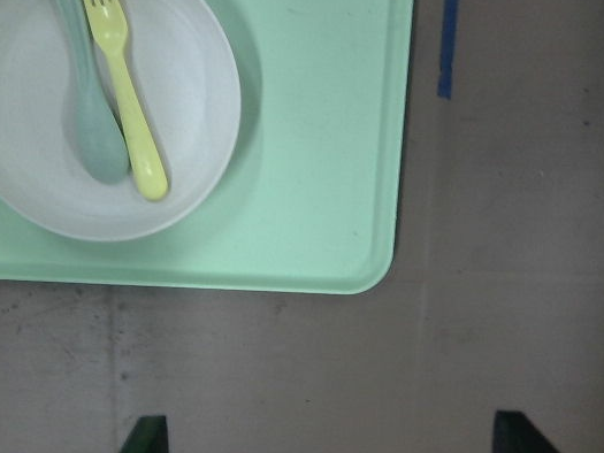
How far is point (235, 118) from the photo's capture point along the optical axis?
0.375 meters

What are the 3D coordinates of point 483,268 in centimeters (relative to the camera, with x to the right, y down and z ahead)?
(14.2, 3.3, 41.7)

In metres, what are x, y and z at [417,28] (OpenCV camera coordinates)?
(0.082, -0.142, 0.383)

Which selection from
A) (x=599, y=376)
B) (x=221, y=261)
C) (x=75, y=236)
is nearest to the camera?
(x=75, y=236)

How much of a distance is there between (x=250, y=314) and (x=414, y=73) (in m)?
0.221

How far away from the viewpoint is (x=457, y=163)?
0.402 m

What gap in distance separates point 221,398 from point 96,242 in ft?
0.523

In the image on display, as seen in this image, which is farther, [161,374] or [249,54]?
[161,374]

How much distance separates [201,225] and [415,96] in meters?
0.186

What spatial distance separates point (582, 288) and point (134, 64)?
38.1 centimetres

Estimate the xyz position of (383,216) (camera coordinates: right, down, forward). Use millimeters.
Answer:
(62, -7, 405)

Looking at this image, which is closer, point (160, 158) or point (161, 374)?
point (160, 158)

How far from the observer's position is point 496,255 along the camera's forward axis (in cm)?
41.5

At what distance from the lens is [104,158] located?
386 mm

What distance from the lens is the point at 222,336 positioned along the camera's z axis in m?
0.420

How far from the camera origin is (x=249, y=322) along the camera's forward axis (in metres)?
0.419

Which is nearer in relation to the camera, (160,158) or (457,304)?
(160,158)

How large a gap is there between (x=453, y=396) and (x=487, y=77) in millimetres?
252

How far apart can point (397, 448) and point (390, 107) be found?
0.278 metres

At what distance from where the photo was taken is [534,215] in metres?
0.411

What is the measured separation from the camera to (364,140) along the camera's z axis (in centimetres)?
39.5

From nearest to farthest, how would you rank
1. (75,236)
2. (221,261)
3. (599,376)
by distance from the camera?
1. (75,236)
2. (221,261)
3. (599,376)

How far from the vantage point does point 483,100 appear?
0.394 metres
